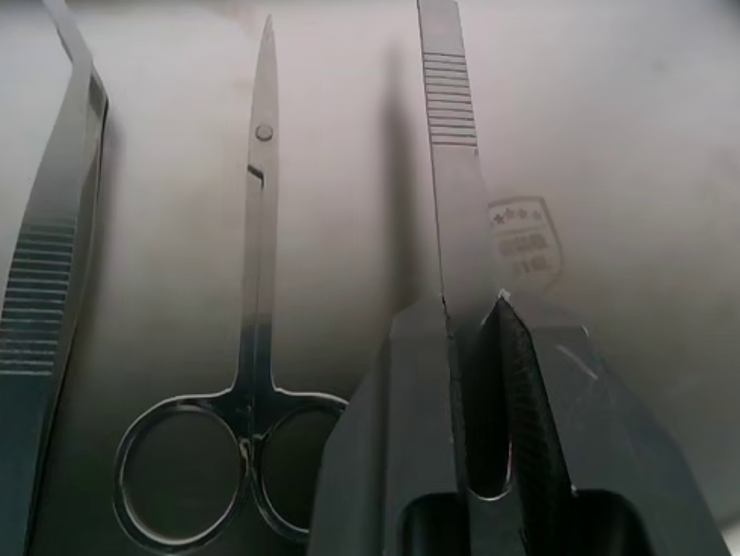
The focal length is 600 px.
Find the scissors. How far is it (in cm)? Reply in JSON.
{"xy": [52, 251], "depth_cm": 10.6}
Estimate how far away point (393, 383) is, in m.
0.069
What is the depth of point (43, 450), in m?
0.090
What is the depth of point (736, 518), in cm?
11.6
